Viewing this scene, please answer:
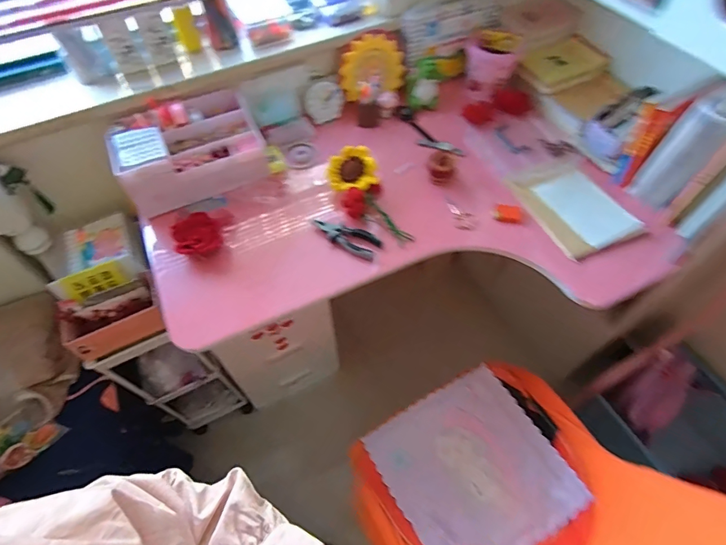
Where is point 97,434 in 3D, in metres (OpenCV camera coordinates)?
(-0.604, 0.369, 0.946)

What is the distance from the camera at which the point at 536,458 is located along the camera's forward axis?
900 millimetres

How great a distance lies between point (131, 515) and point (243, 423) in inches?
49.77

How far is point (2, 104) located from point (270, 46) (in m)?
0.59

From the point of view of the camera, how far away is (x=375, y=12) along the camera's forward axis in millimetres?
1010

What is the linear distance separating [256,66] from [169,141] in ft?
0.84

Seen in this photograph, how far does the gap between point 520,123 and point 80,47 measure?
3.220ft

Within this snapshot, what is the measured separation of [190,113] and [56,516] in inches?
33.88

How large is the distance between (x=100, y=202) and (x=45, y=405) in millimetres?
485

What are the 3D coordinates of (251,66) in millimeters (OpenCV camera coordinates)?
(-253, -469, 945)

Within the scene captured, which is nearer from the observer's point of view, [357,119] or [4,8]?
[4,8]

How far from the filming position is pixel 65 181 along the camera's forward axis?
3.064 ft

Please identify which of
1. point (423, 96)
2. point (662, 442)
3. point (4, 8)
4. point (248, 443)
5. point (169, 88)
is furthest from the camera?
point (248, 443)

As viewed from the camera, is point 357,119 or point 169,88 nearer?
point 169,88

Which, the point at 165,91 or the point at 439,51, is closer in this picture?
the point at 165,91

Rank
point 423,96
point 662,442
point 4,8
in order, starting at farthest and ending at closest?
point 662,442, point 423,96, point 4,8

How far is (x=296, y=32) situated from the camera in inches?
38.07

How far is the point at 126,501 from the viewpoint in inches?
10.21

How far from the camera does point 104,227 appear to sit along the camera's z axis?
0.97 meters

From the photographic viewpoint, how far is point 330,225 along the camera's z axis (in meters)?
0.86

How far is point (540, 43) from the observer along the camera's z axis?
3.588ft

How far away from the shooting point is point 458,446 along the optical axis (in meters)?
0.92

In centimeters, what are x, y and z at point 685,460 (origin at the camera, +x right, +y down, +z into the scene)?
(92.2, 53.6, 118.8)
